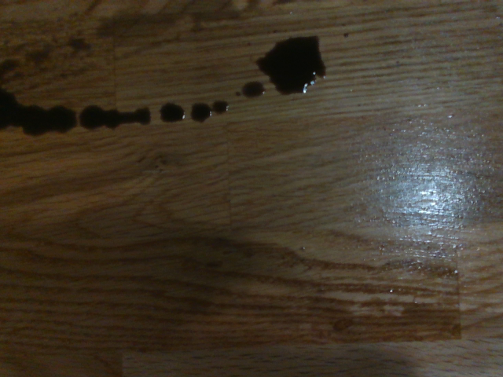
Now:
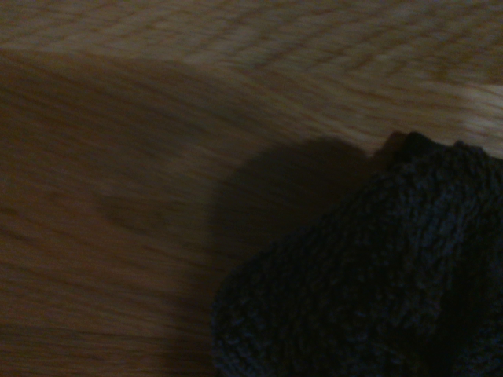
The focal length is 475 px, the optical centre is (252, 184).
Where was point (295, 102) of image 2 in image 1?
out of view
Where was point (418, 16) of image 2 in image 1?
out of view
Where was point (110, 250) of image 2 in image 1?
out of view
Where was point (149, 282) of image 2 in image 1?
out of view
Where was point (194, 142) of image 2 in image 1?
out of view
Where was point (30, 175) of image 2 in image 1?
out of view
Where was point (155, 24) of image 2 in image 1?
out of view
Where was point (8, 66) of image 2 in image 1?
out of view
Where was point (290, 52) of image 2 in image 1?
out of view
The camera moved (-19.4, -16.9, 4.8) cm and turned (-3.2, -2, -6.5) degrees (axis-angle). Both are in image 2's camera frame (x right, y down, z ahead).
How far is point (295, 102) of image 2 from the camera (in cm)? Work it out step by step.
In image 1: out of view, so can't triangulate
Depth by eye ≈ 17.3 cm
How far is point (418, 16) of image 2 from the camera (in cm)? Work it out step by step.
In image 1: out of view, so can't triangulate
Depth by eye ≈ 17.2 cm
